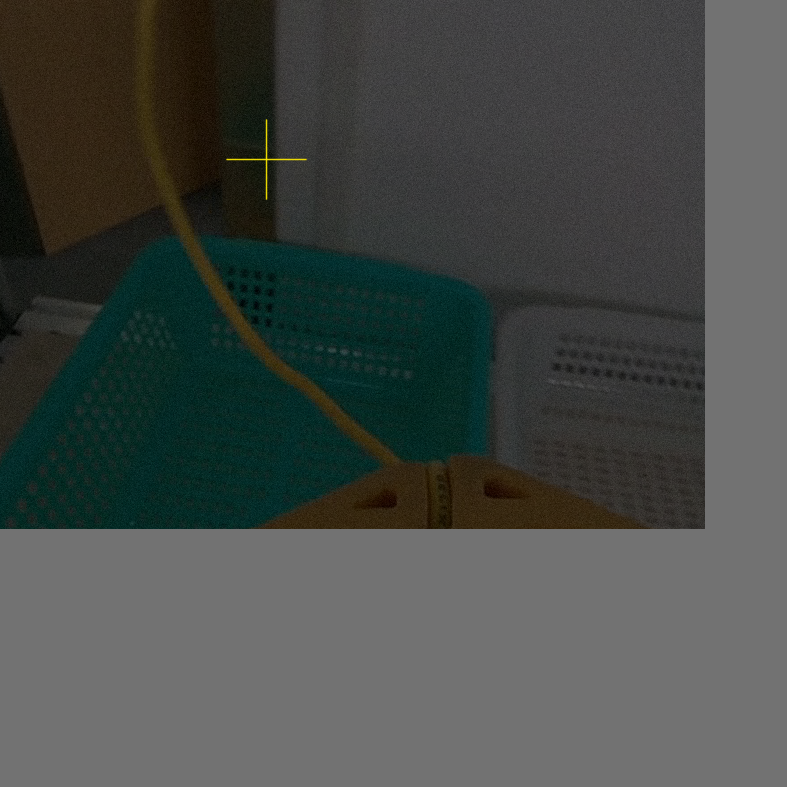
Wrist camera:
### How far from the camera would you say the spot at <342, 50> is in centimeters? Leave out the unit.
51.9

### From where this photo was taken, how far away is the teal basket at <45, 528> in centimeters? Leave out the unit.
41.7

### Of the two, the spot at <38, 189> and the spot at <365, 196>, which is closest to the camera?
spot at <365, 196>

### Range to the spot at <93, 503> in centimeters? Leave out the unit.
46.2

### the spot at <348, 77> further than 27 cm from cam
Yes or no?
Yes

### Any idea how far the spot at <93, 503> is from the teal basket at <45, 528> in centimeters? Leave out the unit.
4.6

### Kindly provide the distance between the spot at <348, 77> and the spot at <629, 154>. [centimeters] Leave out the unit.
22.7

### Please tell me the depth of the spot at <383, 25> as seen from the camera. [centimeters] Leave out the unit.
50.1

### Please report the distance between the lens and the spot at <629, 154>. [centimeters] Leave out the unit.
52.0

